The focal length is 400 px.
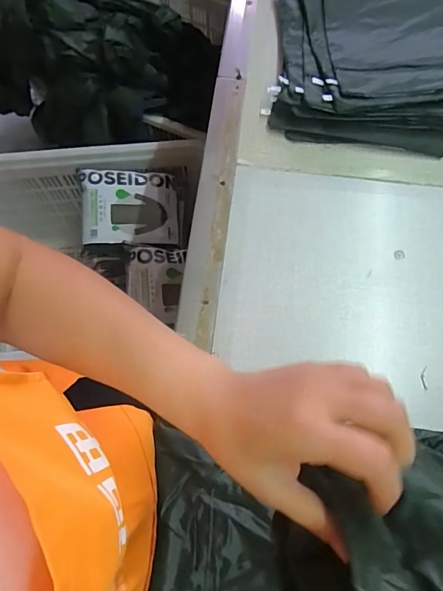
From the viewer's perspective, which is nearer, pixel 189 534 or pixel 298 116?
pixel 189 534

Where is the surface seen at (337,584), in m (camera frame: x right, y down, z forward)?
(0.071, 0.177, 0.237)

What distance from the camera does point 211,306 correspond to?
51.9 centimetres

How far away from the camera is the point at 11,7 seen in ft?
3.379

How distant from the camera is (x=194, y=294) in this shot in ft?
1.707

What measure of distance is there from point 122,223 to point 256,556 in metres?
0.889

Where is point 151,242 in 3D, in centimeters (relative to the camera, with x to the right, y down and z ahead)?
(-18.9, -14.4, 111.5)

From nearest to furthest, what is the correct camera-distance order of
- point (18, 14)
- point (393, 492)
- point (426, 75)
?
point (393, 492) < point (426, 75) < point (18, 14)

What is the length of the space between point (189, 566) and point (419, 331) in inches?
14.82

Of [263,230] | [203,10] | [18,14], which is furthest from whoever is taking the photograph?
[203,10]

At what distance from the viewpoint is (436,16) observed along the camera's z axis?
2.284 feet

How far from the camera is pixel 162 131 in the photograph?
114.5cm

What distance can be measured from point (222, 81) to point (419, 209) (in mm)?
372

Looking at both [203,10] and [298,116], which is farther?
[203,10]

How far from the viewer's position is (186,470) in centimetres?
42.5

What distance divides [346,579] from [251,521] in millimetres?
185

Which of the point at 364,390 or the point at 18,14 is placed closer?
the point at 364,390

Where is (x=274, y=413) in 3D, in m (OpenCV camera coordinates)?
(0.028, 0.062, 0.206)

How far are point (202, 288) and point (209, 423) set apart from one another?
307mm

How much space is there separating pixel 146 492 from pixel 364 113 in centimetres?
57.3

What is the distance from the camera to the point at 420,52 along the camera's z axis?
0.654 meters

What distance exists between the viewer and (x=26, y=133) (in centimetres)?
158.8

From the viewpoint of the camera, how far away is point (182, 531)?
1.331 ft
